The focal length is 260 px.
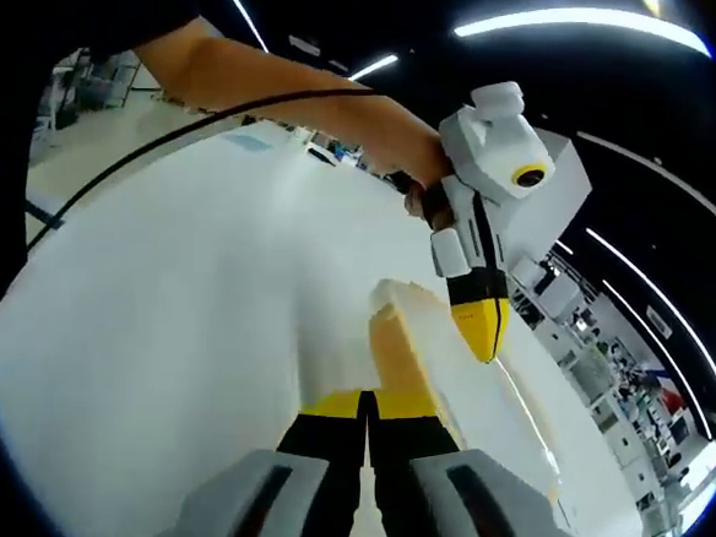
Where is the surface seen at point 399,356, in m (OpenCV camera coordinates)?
(0.024, 0.051, 0.145)

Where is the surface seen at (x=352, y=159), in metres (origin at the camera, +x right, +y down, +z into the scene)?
(-0.036, -0.651, 1.458)

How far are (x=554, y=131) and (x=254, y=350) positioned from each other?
385.9cm

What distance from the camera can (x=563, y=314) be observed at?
6.009 ft

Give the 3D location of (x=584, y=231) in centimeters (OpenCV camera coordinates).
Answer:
(473.8, -85.0, 385.6)

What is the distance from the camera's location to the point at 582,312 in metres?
4.992

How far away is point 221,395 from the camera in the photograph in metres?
0.129

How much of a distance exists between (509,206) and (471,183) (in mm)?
3038

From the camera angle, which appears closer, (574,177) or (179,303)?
(179,303)

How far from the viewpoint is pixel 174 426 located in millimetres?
95

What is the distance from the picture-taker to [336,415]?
0.085 m

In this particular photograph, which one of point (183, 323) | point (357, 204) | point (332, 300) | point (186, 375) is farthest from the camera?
point (357, 204)

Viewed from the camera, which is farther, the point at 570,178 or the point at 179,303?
the point at 570,178

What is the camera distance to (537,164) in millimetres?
134

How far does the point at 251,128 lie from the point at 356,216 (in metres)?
0.728

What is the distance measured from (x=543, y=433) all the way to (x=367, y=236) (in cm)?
51.7

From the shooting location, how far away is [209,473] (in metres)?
0.085

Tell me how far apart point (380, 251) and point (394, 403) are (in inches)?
16.71

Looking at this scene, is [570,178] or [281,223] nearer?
[281,223]

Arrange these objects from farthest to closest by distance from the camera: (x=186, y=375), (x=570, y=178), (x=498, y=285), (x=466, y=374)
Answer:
(x=570, y=178), (x=466, y=374), (x=498, y=285), (x=186, y=375)

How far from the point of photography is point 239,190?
376 mm

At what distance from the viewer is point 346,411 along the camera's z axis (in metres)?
0.089

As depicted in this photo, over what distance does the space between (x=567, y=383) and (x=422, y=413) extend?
35.95 inches
